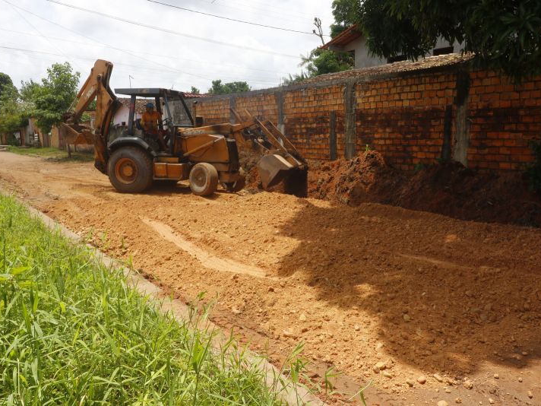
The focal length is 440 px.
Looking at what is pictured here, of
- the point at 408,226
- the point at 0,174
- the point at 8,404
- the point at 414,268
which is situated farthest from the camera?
the point at 0,174

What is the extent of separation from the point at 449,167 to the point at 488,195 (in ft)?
3.19

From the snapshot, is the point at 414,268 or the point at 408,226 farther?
the point at 408,226

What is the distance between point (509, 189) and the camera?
6435 millimetres

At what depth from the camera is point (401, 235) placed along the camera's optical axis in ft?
17.9

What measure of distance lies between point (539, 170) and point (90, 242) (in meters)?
6.27

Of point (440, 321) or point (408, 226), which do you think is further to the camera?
point (408, 226)

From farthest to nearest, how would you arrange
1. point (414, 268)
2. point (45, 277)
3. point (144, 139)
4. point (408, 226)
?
point (144, 139) > point (408, 226) > point (414, 268) > point (45, 277)

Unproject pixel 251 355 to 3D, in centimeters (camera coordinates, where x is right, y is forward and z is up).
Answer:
(-12, 289, -99)

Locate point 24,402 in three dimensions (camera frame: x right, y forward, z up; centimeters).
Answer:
(-113, 206, -91)

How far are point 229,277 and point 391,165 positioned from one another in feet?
16.2

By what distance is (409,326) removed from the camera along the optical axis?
353 cm

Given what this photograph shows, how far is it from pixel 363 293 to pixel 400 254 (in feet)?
3.33

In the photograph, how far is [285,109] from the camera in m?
11.1

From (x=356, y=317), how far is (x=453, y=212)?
376cm

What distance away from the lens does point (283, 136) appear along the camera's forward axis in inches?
383

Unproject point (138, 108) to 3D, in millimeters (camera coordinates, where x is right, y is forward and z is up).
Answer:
(-7038, 23882, 5054)

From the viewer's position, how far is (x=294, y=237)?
232 inches

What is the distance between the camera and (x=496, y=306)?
3.74 m

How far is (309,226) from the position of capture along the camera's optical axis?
20.5ft

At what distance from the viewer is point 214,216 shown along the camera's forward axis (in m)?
7.13

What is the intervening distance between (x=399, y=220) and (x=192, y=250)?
2799mm

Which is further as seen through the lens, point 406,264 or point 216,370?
point 406,264
